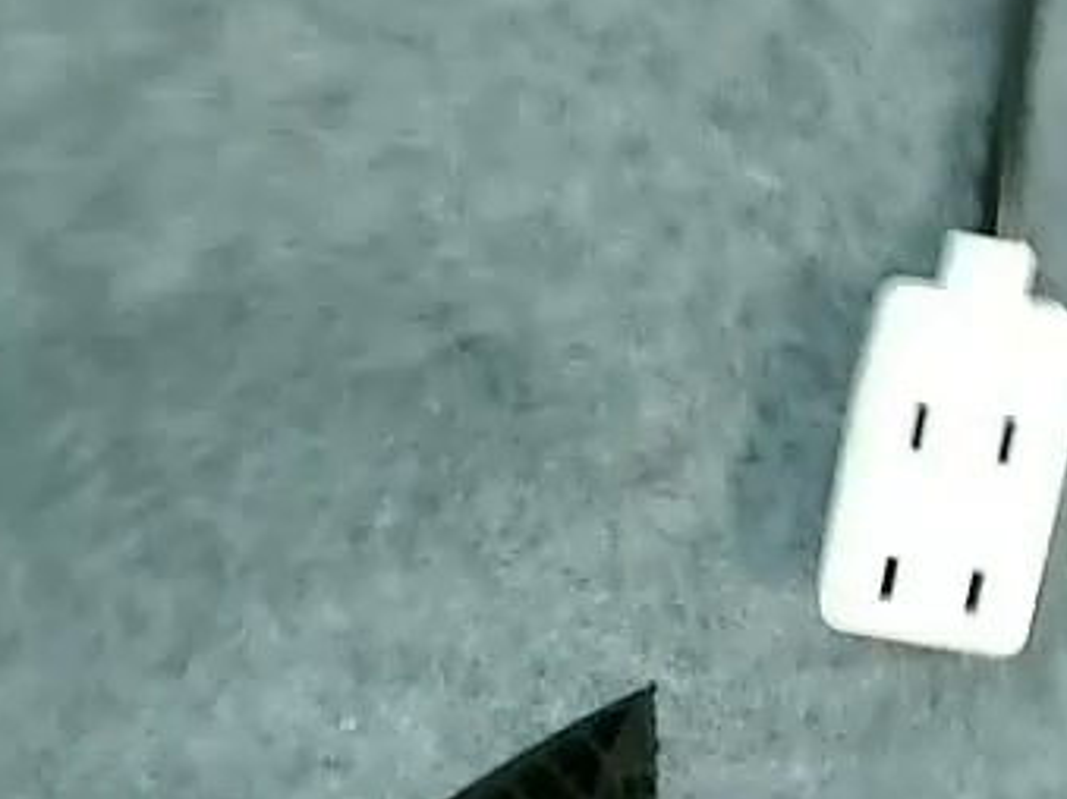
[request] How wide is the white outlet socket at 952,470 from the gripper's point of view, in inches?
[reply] roughly 1.2 inches
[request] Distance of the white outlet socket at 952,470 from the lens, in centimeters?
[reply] About 19.1 centimeters.
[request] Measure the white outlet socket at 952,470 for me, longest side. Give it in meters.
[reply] Approximately 0.056 meters.
